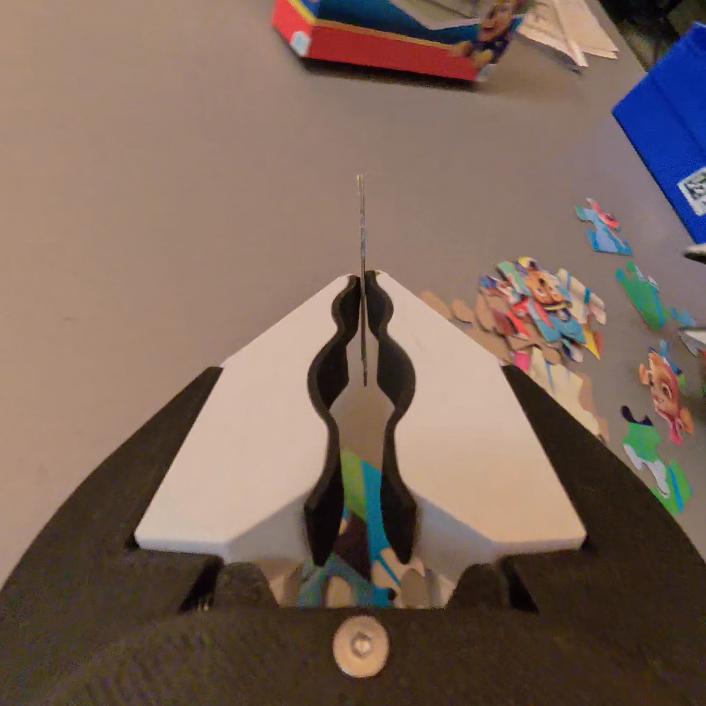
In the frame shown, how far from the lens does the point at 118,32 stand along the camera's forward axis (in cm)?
21.8

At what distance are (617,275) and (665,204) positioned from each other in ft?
0.635

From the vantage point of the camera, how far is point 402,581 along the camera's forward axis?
19.2 centimetres

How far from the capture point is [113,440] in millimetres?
160

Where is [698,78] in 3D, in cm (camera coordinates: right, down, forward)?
(34.0, -27.2, 43.6)

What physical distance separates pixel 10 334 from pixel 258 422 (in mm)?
120

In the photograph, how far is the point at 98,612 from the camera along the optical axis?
0.059 metres

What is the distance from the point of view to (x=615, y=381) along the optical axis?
31.9cm

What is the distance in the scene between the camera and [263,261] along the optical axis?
0.214m

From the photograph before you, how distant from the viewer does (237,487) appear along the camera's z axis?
0.074 m

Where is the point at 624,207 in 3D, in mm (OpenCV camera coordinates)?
(259, -140, 431)

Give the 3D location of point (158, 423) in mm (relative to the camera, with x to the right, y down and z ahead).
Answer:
(-34, 12, 85)

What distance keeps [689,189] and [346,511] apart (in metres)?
0.517

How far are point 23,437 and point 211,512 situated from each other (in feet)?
0.367

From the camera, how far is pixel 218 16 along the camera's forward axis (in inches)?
10.05

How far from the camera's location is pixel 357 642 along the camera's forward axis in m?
0.054
